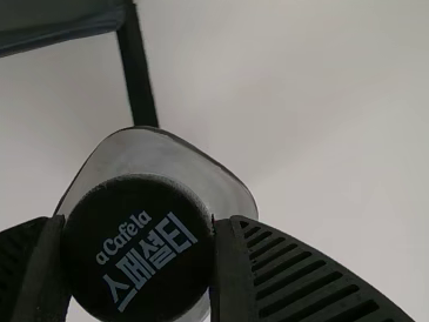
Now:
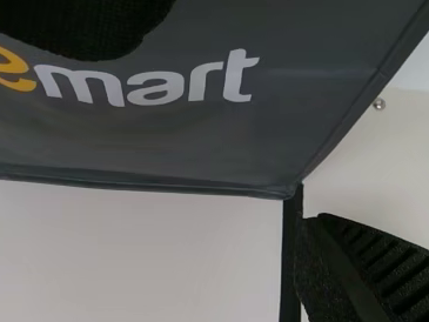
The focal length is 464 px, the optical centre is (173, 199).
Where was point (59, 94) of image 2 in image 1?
out of view
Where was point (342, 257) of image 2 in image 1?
on the gripper
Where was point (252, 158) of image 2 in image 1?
out of view
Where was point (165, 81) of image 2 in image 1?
out of view
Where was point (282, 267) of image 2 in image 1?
[132, 111]
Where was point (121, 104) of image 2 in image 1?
out of view
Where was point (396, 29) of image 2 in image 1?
out of view
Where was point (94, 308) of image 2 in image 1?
out of view
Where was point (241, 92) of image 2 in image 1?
out of view
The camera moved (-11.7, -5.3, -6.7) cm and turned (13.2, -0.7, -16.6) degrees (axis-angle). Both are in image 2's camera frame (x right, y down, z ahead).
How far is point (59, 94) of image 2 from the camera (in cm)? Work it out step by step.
Same point in image 1: out of view, so can't triangulate
Depth ≈ 25.6 cm
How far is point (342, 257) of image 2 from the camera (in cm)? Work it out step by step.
Same point in image 1: it moves with the camera, so can't triangulate
Depth ≈ 9.5 cm
